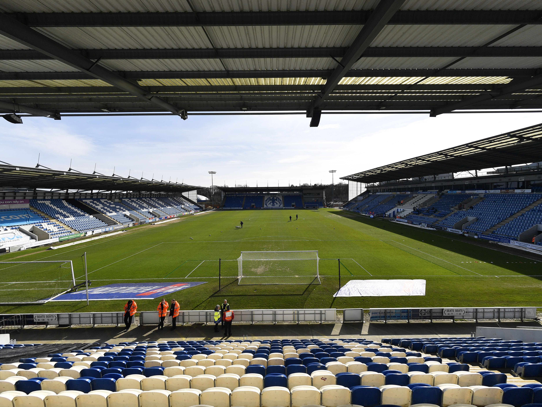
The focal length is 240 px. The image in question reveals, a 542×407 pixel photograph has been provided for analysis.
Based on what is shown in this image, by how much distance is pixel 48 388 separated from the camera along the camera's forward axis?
4.52m

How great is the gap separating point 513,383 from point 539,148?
32.0m

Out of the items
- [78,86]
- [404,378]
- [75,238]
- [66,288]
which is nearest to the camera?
[404,378]

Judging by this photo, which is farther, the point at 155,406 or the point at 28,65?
the point at 28,65

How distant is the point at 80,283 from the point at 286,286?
14.4m

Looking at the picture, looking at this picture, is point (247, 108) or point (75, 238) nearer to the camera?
point (247, 108)

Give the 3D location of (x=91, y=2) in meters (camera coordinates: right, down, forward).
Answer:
(-3.18, -3.56, 4.36)

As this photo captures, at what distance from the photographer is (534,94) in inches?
281

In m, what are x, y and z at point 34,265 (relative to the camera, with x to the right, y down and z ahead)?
(-21.27, 5.61, 22.19)

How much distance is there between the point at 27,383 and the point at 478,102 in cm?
1286

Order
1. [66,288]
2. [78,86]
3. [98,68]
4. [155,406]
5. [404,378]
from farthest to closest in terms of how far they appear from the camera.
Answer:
[66,288]
[78,86]
[98,68]
[404,378]
[155,406]

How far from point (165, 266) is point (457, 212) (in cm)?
4242

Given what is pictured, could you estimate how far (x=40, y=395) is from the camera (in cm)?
377

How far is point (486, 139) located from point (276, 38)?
28.1 metres

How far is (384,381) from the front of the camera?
14.7 feet

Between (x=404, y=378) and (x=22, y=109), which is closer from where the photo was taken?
(x=404, y=378)

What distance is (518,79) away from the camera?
631 cm

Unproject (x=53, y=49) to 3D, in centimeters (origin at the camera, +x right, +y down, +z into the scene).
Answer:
(-435, -308, 494)

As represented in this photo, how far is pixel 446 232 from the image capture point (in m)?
34.7

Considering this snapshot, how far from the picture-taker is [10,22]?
435 cm

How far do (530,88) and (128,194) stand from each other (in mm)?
77152

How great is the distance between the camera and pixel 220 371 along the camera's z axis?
505 cm

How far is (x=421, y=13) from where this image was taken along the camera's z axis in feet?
14.7
